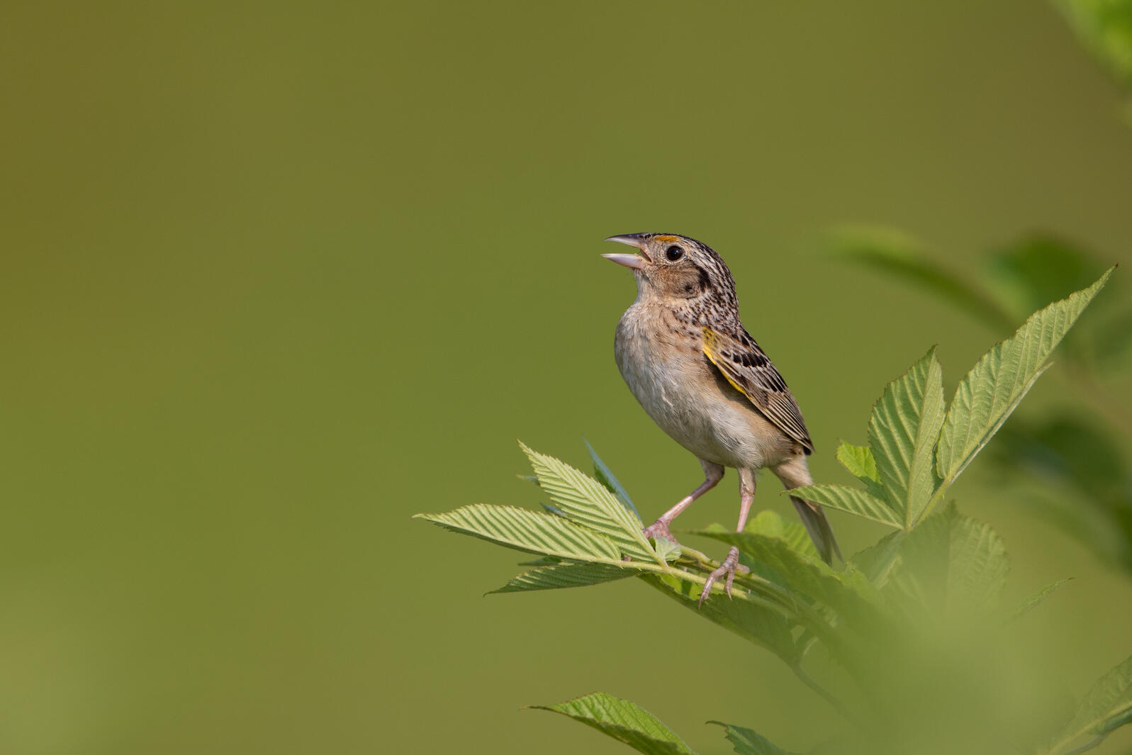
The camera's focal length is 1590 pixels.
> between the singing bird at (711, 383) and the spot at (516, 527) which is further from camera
singing bird at (711, 383)
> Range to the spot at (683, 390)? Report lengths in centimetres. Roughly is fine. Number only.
47
